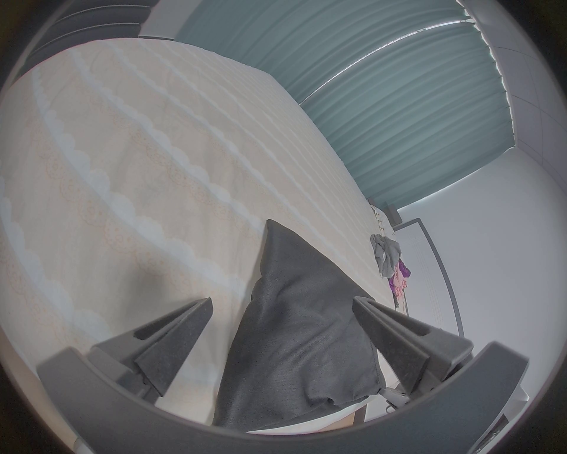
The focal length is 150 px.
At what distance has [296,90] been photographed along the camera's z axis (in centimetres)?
108.9

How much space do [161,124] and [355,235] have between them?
549 millimetres

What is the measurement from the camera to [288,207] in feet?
0.768

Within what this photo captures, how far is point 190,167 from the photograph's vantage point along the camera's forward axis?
0.130 m

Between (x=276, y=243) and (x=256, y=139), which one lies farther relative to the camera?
(x=256, y=139)

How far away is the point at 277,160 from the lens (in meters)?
0.271

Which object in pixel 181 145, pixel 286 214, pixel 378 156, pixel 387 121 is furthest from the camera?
pixel 378 156

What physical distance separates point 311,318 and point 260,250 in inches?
3.66

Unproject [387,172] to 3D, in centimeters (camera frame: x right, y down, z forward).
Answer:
(115.3, -61.0, 143.8)

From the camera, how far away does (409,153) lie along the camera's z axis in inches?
47.38

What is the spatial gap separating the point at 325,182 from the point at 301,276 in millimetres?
368

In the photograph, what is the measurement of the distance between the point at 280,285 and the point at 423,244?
174.3cm

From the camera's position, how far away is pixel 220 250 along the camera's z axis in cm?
12.4

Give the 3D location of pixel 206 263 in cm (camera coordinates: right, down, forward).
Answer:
(-6.0, 2.8, 11.1)

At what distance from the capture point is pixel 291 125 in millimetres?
479

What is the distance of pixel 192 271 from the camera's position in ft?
0.328

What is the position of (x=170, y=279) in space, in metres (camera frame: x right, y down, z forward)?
(-0.077, 0.035, 0.086)

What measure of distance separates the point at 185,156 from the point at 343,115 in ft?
5.125

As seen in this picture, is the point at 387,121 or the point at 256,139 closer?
the point at 256,139

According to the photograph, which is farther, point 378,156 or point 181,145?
point 378,156

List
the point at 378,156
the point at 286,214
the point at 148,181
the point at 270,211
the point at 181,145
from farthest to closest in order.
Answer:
the point at 378,156
the point at 286,214
the point at 270,211
the point at 181,145
the point at 148,181

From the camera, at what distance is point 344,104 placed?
1088 mm

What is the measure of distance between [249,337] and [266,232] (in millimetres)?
110
